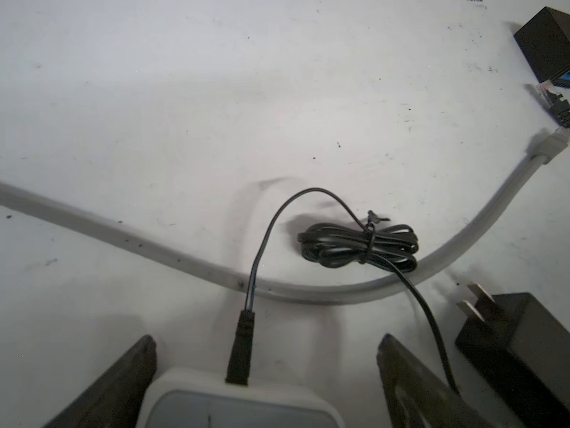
If you traced a finger across the picture starting from its right side, would it hit the power adapter at 532,356 after the tied coil at 358,244?
=> No
Turn the picture a quarter turn clockwise: would the tied coil at 358,244 be above or below the power adapter at 532,356?
=> Above
